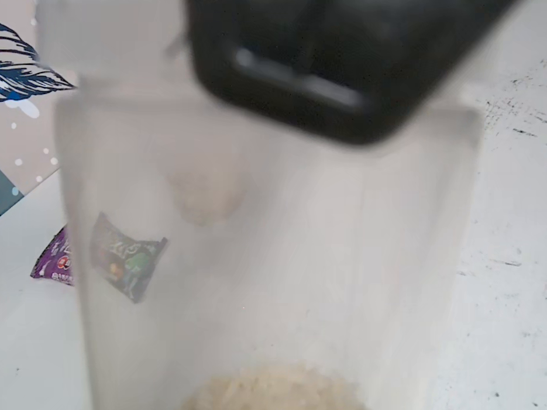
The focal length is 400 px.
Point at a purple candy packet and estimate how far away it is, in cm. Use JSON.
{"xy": [53, 265], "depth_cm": 35.3}
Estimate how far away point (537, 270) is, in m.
0.245
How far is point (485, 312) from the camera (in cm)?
23.7
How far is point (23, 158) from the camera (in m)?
0.508
